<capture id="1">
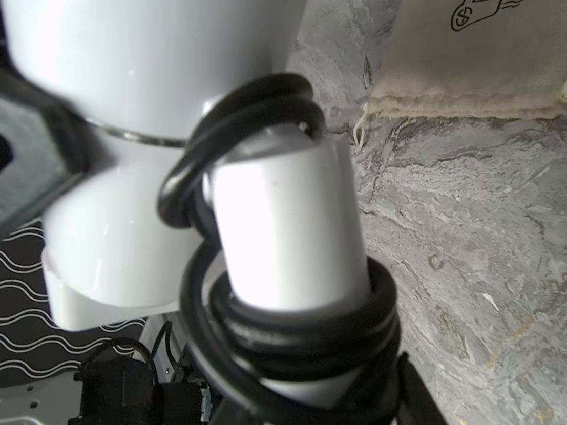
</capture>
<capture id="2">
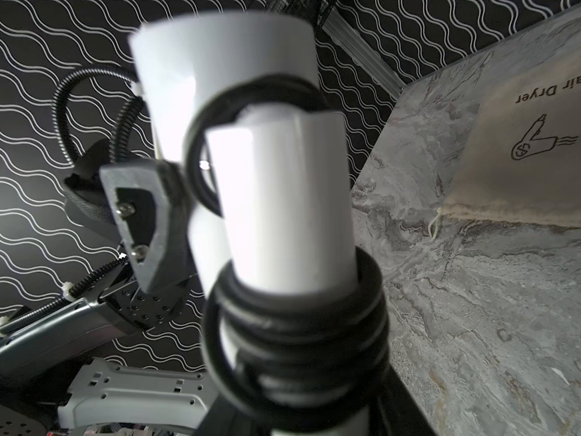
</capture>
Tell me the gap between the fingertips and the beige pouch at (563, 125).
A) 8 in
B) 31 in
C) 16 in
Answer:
C
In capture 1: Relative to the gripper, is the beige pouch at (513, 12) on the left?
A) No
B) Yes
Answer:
A
